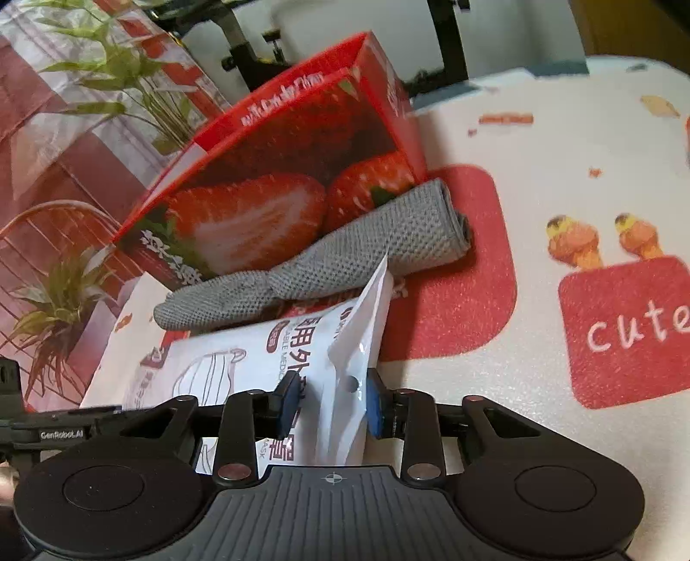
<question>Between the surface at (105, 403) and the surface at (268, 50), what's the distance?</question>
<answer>43.4 inches</answer>
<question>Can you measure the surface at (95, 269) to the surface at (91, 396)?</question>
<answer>9.2 inches</answer>
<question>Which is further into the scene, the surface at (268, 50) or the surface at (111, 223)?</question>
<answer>the surface at (268, 50)</answer>
